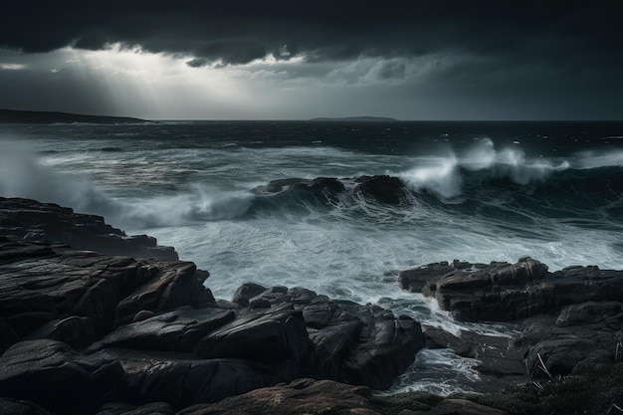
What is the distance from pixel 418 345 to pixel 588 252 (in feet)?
59.9

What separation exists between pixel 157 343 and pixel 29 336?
3106 millimetres

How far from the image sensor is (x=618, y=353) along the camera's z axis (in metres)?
12.2

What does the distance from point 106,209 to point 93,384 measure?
27657 millimetres

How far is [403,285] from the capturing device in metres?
21.2

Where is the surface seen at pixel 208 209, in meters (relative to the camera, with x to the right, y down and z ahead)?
(-8.98, 0.17, 36.53)

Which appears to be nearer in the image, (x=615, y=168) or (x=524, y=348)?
(x=524, y=348)

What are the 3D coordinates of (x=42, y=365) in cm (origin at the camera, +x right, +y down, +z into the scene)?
(-589, 346, 917)

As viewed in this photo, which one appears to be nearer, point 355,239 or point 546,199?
point 355,239

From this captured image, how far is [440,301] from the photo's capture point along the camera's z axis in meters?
19.0

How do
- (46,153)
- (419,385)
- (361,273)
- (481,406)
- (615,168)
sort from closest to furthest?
(481,406), (419,385), (361,273), (615,168), (46,153)

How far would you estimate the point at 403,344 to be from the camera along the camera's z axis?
14.4m

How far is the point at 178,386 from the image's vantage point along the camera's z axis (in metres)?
10.3

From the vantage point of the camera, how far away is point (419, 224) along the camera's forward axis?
3497 cm

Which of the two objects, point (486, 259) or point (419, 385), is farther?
point (486, 259)

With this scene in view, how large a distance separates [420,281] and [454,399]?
39.4ft

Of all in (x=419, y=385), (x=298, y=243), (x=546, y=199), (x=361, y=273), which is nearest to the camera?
(x=419, y=385)

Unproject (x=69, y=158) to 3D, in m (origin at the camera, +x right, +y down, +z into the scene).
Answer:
(-39.16, -7.88, 67.75)

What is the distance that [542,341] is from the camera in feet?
46.3

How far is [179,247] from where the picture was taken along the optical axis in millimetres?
27203

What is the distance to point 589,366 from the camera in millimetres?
11328

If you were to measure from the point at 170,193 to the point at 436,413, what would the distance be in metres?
38.0

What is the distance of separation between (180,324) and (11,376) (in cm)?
421
